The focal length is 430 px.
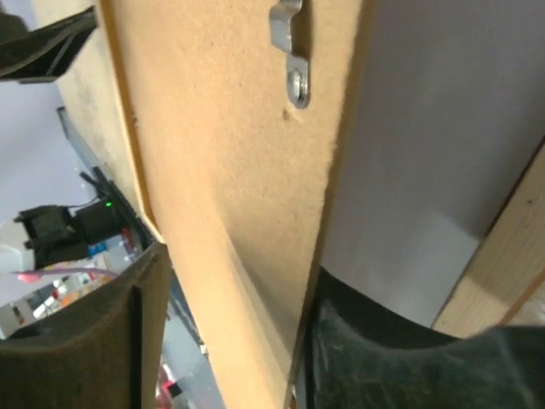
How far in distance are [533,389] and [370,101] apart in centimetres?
13.8

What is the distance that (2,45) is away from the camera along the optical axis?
0.279m

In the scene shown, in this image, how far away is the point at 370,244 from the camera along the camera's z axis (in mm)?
197

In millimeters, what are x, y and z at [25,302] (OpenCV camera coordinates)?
(-790, 315, 1284)

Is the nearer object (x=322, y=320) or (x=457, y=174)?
(x=322, y=320)

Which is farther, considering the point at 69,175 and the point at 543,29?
the point at 69,175

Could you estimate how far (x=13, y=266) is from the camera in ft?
1.819

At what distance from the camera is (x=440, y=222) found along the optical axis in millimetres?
159

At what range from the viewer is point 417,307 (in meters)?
0.189

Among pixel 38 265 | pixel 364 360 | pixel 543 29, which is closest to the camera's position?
pixel 364 360

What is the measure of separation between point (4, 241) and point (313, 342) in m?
0.582

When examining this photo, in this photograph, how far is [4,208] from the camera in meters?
0.846

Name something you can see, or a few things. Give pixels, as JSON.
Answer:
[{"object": "board", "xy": [217, 112]}]

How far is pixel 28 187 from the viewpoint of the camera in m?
0.857

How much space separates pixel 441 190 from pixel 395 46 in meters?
0.051

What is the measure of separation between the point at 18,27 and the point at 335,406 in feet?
1.250

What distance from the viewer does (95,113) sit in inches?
21.72

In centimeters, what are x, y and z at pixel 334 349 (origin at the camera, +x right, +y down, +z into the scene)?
(1.1, 2.6, 7.7)
